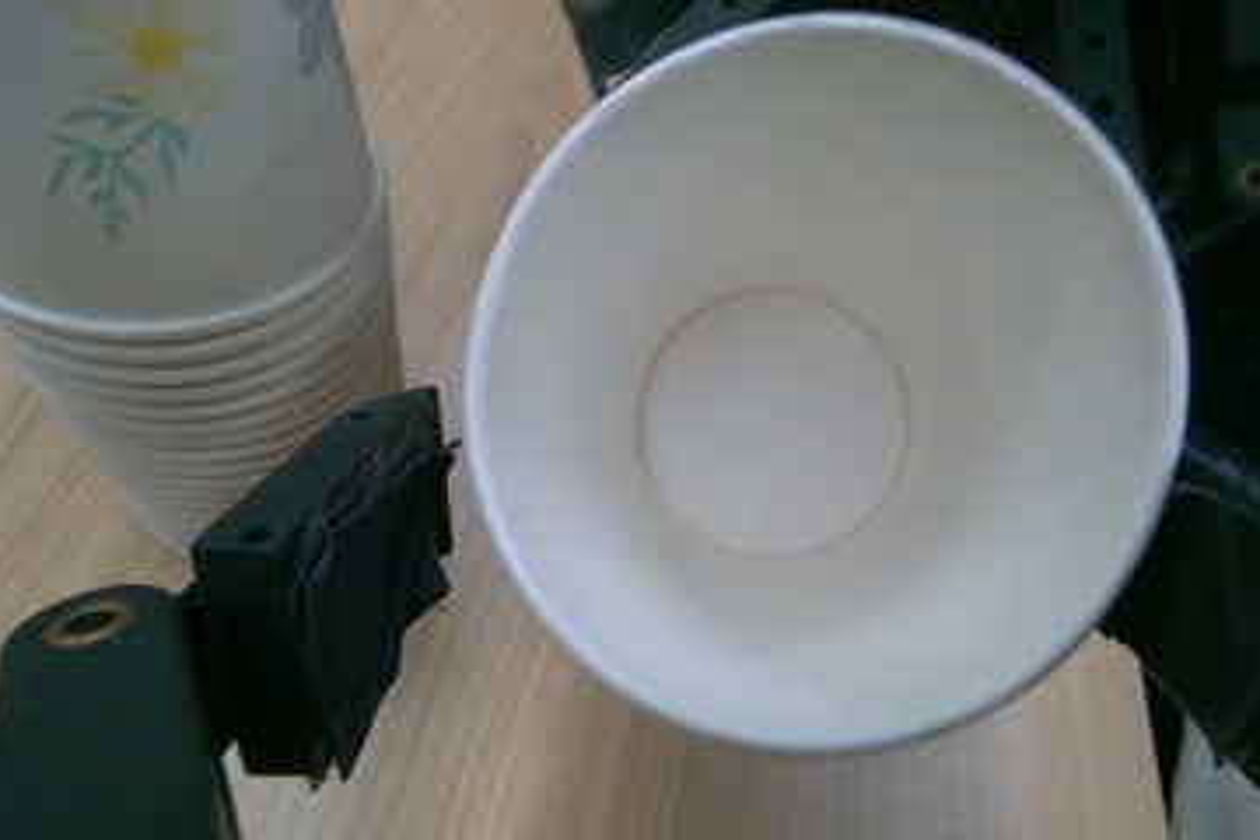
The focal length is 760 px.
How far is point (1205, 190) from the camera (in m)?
0.117
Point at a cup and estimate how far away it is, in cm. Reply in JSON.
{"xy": [827, 351], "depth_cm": 11.0}
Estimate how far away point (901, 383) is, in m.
0.109
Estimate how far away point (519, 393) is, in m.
0.084
